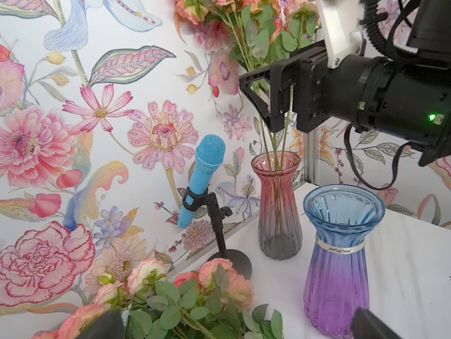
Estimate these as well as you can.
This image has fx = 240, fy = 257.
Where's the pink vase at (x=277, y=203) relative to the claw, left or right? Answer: right
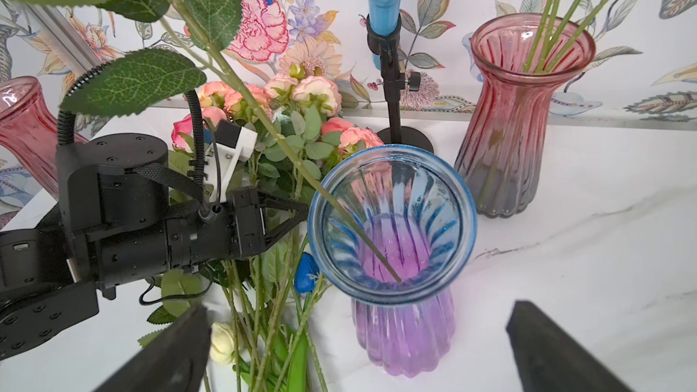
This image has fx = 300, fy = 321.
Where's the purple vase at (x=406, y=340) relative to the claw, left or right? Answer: right
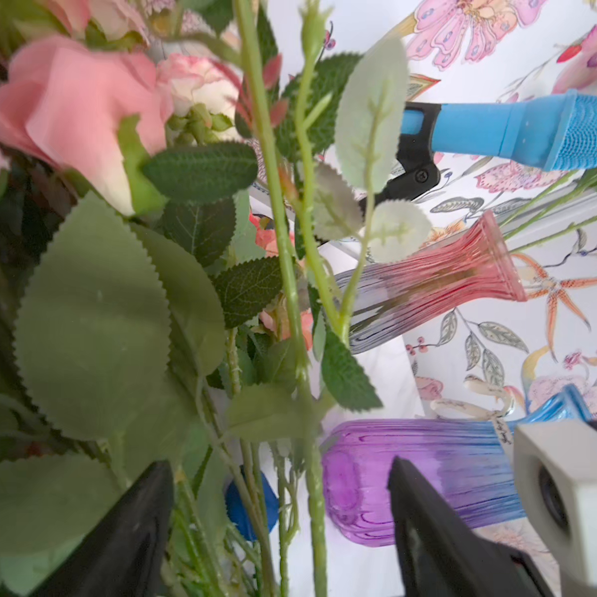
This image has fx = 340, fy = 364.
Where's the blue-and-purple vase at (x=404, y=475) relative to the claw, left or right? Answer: right
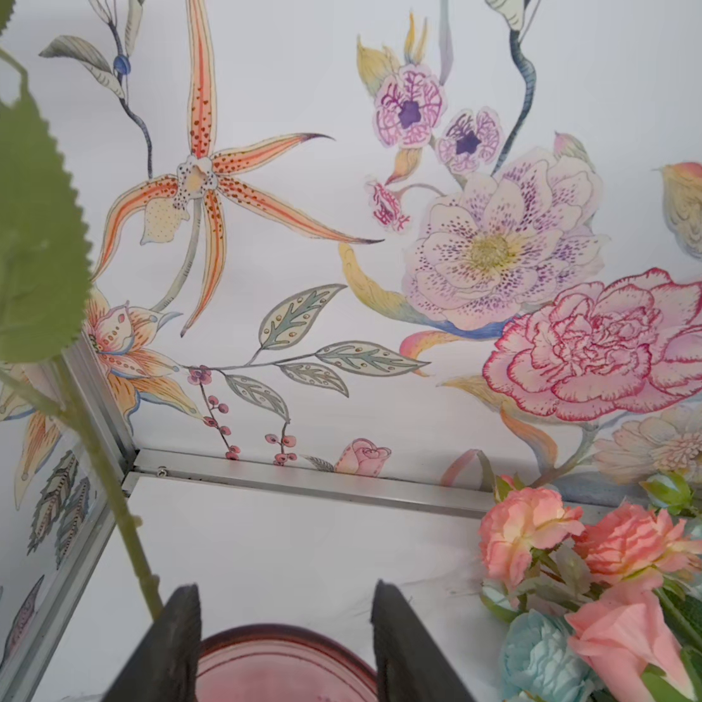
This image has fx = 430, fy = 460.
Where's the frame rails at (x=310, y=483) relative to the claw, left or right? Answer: right
